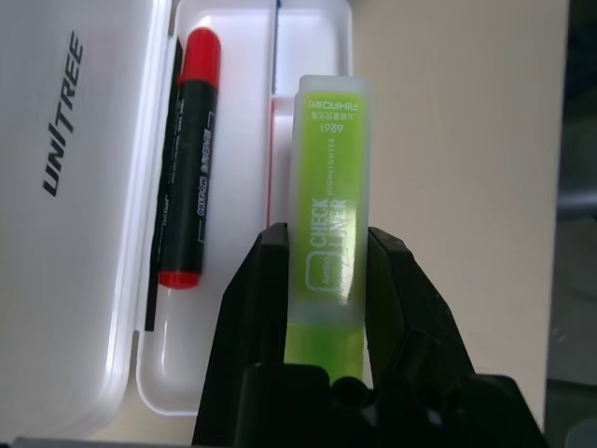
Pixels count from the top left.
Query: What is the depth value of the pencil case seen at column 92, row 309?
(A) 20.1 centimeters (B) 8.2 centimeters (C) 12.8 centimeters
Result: (C)
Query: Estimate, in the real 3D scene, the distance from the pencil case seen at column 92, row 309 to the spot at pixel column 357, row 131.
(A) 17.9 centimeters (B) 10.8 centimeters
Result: (B)
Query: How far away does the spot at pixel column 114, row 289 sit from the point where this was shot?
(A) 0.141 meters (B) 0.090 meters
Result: (A)
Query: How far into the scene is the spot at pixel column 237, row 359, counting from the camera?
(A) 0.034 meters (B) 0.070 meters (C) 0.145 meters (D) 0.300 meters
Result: (B)
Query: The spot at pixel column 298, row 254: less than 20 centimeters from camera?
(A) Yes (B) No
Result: (A)
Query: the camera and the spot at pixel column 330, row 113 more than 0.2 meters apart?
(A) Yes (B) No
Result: (B)
